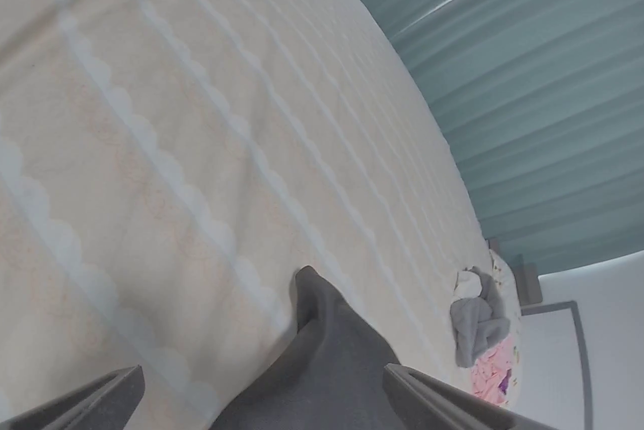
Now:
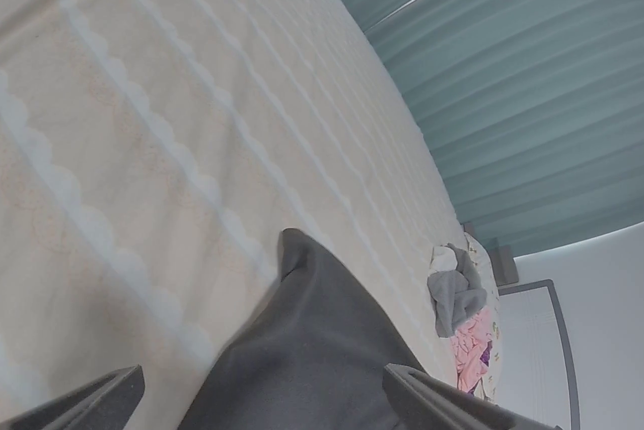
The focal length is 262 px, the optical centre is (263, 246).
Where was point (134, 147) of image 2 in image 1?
[139, 194]
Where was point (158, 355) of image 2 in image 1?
[163, 416]
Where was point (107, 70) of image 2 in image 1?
[111, 103]
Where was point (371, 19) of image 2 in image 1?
[396, 26]
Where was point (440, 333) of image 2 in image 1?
[459, 364]
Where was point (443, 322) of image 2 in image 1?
[464, 352]
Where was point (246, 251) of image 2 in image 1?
[259, 301]
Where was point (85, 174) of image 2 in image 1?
[85, 228]
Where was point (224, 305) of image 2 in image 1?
[233, 361]
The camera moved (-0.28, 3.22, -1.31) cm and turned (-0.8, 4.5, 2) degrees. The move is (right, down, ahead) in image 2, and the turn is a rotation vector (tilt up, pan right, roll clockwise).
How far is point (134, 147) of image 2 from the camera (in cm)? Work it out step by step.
Match in image 1: (139, 194)
Lens distortion: too large to triangulate
Depth ≈ 14.9 cm
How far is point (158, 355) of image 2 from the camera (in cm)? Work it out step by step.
Match in image 1: (163, 416)
Lens distortion: too large to triangulate
Depth ≈ 13.1 cm
